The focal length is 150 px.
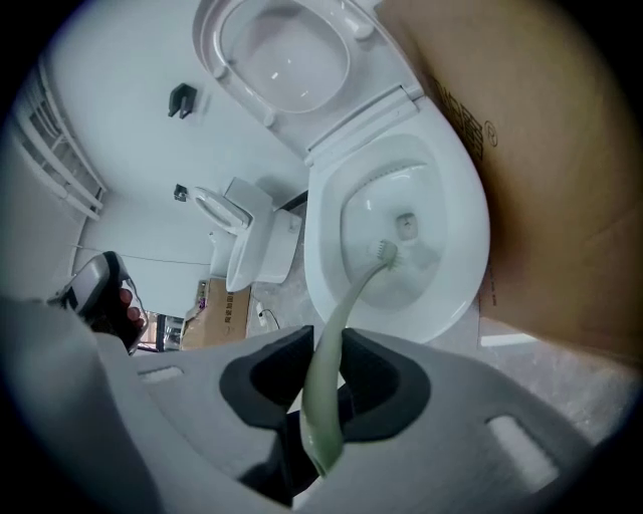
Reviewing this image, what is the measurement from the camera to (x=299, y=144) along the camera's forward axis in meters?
0.395

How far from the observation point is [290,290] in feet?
3.638

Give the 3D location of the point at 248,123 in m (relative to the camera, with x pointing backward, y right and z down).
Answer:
(-0.631, -0.419, -0.707)

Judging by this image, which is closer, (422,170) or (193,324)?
(422,170)

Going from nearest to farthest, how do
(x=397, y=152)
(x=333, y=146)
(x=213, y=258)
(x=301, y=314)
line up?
(x=397, y=152) → (x=333, y=146) → (x=301, y=314) → (x=213, y=258)

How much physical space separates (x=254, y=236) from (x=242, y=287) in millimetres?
367

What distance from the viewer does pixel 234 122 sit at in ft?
2.017

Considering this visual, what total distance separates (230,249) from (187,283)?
1.078m

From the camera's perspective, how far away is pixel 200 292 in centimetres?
163.2

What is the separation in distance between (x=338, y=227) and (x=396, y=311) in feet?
0.838

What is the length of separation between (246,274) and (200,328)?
0.974 metres

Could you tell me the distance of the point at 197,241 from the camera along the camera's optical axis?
2.057 m

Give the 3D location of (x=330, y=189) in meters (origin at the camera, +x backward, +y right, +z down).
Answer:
(-0.389, 0.013, -0.170)

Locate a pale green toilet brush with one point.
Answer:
(352, 300)

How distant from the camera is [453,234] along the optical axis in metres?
0.153

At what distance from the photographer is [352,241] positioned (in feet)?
1.389

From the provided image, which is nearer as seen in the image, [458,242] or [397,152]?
[458,242]

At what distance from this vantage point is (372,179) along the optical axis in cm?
41.2
